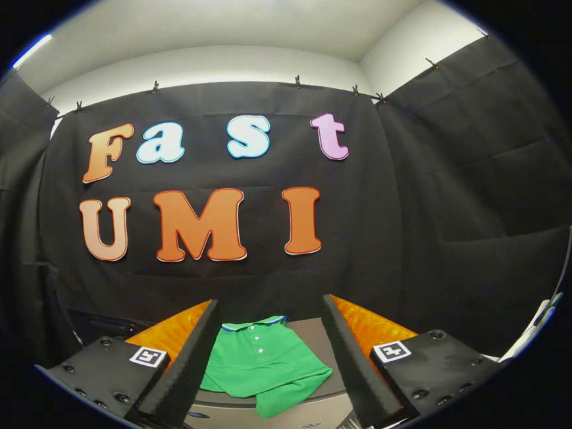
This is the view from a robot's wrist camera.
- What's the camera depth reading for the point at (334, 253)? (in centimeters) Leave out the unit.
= 91.2
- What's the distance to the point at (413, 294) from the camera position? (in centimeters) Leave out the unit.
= 88.9
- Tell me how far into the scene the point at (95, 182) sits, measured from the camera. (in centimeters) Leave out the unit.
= 69.2
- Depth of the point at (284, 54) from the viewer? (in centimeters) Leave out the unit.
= 117.6
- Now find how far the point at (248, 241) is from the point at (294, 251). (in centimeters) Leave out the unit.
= 19.7
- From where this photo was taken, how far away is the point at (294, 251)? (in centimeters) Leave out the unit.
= 87.3
